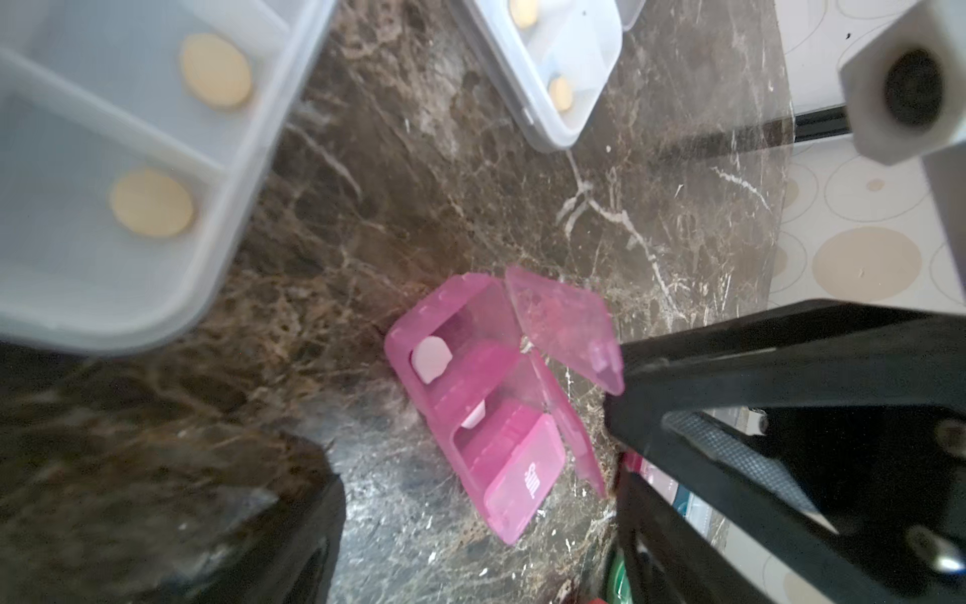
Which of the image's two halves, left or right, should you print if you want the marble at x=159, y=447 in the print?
Left.
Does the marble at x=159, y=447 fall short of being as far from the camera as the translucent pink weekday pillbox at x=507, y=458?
Yes.
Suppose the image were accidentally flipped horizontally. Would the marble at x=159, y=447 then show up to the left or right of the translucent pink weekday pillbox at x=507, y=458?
Right.
